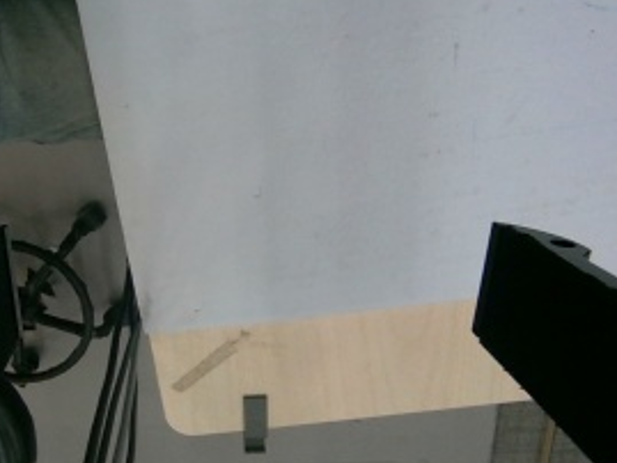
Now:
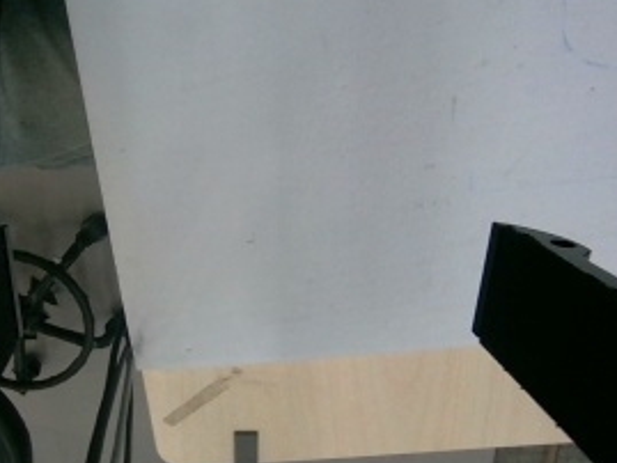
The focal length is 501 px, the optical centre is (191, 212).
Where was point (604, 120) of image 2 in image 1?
[604, 63]
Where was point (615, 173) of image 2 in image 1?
[616, 116]
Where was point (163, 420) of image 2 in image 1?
[172, 387]
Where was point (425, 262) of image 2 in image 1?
[431, 213]
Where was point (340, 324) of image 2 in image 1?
[348, 279]
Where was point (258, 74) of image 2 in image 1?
[261, 25]
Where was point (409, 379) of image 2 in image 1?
[416, 336]
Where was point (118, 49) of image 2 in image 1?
[121, 3]
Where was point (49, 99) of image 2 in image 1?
[48, 68]
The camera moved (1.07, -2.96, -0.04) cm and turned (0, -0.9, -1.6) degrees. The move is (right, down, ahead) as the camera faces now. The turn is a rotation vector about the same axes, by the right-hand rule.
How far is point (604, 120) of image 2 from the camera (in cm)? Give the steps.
Match in image 1: (604, 63)
Lens distortion: small
With the camera's turn undone = (604, 63) rotated by (0, 0.9, 1.6) degrees = (621, 73)
Shift in y = 73 - 120 = -47 px
Pixels from centre = 73 - 212 = -139 px
Depth = (focal length * move down - pixels from centre * move ahead) / shift = (501 * (-2.96) - (-139) * (-0.04)) / (-47) = (-1482.96 - 5.56) / (-47) = -1488.52 / (-47) = 31.7 cm
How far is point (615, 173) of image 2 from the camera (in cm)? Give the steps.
Match in image 1: (616, 116)
Lens distortion: small
With the camera's turn undone = (616, 116) rotated by (0, 0.9, 1.6) degrees = (632, 127)
Shift in y = 127 - 173 = -46 px
Pixels from centre = 127 - 212 = -85 px
Depth = (focal length * move down - pixels from centre * move ahead) / shift = (501 * (-2.96) - (-85) * (-0.04)) / (-46) = (-1482.96 - 3.4) / (-46) = -1486.36 / (-46) = 32.3 cm
